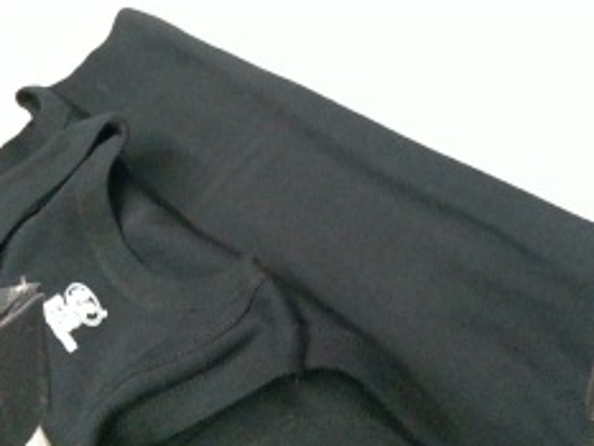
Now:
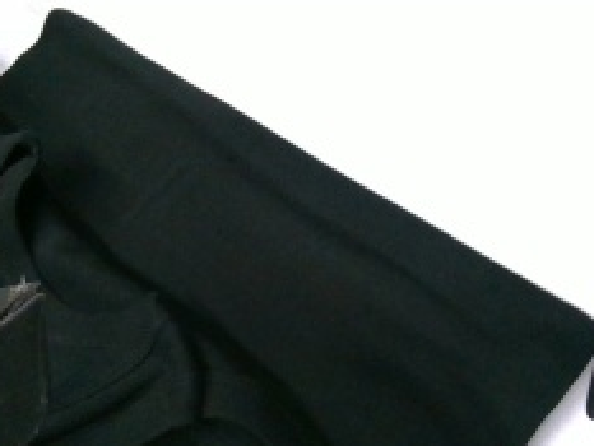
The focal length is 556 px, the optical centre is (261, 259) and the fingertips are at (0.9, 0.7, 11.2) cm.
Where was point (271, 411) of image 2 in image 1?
[371, 362]
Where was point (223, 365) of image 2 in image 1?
[321, 320]
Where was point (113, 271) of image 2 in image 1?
[203, 240]
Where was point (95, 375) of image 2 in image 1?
[193, 334]
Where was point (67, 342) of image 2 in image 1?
[159, 308]
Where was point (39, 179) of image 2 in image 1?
[121, 160]
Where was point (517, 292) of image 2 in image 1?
out of view
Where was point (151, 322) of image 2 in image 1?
[248, 282]
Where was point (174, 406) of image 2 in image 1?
[277, 358]
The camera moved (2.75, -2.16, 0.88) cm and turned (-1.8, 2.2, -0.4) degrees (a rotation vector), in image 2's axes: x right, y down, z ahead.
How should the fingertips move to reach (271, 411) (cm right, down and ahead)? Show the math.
Match in image 1: (371, 362)
Lens distortion: small
Corrected for the turn = (371, 362) rotated by (1.8, -2.2, 0.4) degrees = (348, 344)
Shift in x = 348 - 271 = 77 px
Pixels from centre = 348 - 261 = 87 px
Depth = (focal length * move right - pixels from centre * move ahead) / shift = (556 * 2.75 - 87 * 0.88) / 77 = (1529 - 76.56) / 77 = 1452.44 / 77 = 18.9 cm
Right of the camera = (x - centre x) * depth / focal length = (271 - 261) * 18.9 / 556 = 0.3 cm
Down from the camera = (y - centre y) * depth / focal length = (411 - 259) * 18.9 / 556 = 5.2 cm
From the fingertips = (right, down, depth) - fingertips = (0.3, 5.2, 18.9) - (0.9, 0.7, 11.2) = (-0.6, 4.5, 7.7) cm
Would closing now pinch that exact spot? no
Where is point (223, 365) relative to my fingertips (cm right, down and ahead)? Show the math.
Match in image 1: (321, 320)
Lens distortion: small
Corrected for the turn = (321, 320) rotated by (1.8, -2.2, 0.4) degrees = (299, 303)
Shift in x = 299 - 223 = 76 px
Pixels from centre = 299 - 261 = 38 px
Depth = (focal length * move right - pixels from centre * move ahead) / shift = (556 * 2.75 - 38 * 0.88) / 76 = (1529 - 33.44) / 76 = 1495.56 / 76 = 19.7 cm
Right of the camera = (x - centre x) * depth / focal length = (223 - 261) * 19.7 / 556 = -1.3 cm
Down from the camera = (y - centre y) * depth / focal length = (365 - 259) * 19.7 / 556 = 3.8 cm
From the fingertips = (right, down, depth) - fingertips = (-1.3, 3.8, 19.7) - (0.9, 0.7, 11.2) = (-2.2, 3.1, 8.5) cm
Would closing now pinch that exact spot? no
